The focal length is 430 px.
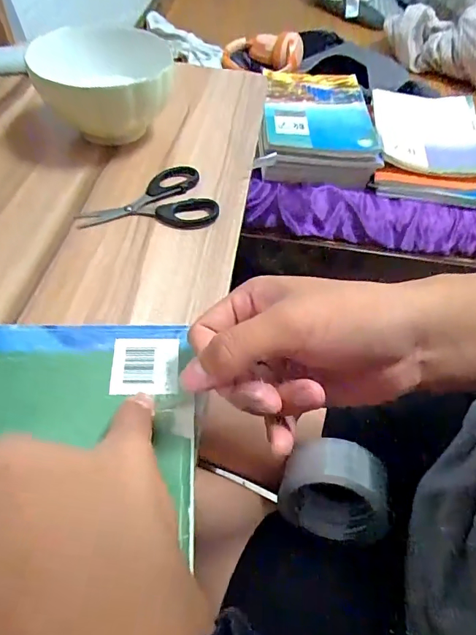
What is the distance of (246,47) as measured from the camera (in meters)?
1.03

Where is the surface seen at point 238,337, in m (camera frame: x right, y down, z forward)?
(0.000, 0.009, 0.204)

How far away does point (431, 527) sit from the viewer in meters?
0.37

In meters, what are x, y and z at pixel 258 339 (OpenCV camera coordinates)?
(0.009, 0.010, 0.204)

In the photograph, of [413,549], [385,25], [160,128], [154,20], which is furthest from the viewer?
[385,25]

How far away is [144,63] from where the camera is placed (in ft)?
1.42

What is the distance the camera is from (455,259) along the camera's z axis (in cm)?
88.4

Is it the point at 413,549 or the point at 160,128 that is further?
the point at 160,128

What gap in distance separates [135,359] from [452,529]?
29.3cm

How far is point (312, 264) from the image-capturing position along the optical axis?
0.90 meters

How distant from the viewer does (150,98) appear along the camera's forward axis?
0.38 meters

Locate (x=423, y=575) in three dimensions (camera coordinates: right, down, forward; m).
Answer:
(0.150, 0.209, 0.351)

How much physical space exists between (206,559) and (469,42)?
4.740 feet

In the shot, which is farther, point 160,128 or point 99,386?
point 160,128

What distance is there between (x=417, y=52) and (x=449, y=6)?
0.56 meters

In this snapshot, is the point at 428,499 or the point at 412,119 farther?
the point at 412,119

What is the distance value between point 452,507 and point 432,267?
25.30 inches

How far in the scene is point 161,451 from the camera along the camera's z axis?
0.23m

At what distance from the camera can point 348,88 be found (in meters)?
0.97

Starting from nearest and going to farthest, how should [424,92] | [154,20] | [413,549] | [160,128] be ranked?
1. [413,549]
2. [160,128]
3. [154,20]
4. [424,92]

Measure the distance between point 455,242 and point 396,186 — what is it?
0.16 meters

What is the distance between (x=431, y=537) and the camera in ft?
1.19

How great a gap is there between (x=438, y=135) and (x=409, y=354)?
105.0 cm
